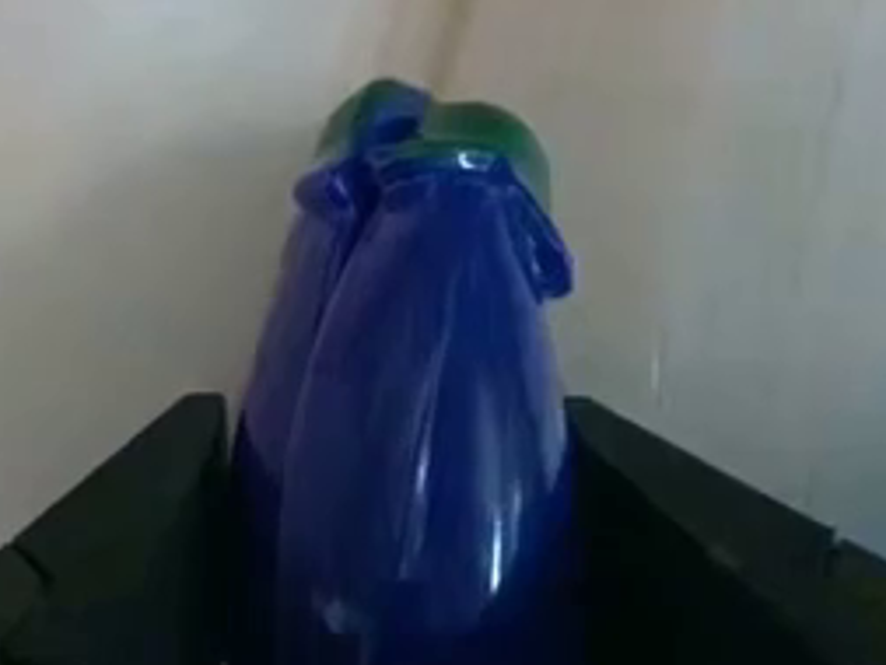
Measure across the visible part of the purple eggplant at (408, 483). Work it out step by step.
Actual span ≈ 2.7 cm
Opposite edges: (236, 483), (572, 483)
Apparent span = 572 − 236 = 336 px
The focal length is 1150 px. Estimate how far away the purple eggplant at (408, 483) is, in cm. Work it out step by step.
Depth = focal length × actual span / apparent span = 1150 × 2.7 / 336 = 9.2 cm
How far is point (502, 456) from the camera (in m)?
0.09
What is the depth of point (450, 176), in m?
0.09
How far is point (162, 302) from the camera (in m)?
0.12
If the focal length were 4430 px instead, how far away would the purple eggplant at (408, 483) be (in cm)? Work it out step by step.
Depth = focal length × actual span / apparent span = 4430 × 2.7 / 336 = 35.6 cm
